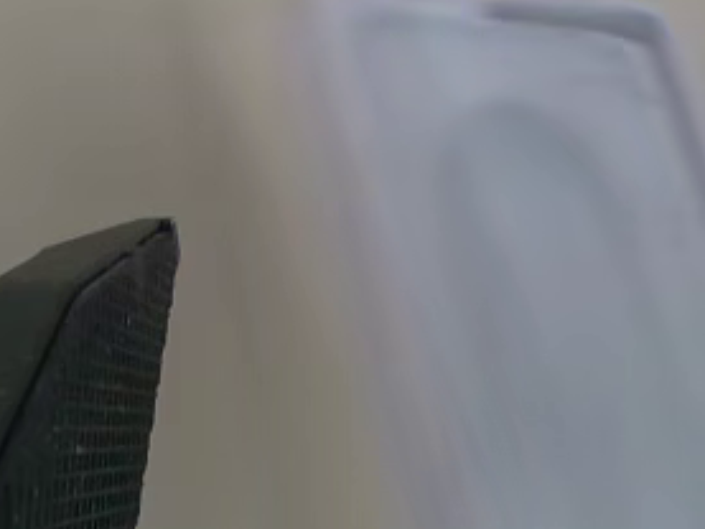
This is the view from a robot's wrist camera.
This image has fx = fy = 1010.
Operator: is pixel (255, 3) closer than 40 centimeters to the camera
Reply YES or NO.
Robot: YES.
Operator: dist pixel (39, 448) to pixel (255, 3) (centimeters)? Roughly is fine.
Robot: Approximately 14 centimeters.
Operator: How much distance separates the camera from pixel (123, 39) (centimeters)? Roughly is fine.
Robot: Approximately 18 centimeters.
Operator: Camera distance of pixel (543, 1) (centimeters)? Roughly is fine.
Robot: Approximately 23 centimeters.
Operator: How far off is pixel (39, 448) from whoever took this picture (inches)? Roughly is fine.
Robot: Approximately 3 inches.
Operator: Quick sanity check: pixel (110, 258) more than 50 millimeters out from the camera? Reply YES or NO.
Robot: YES.
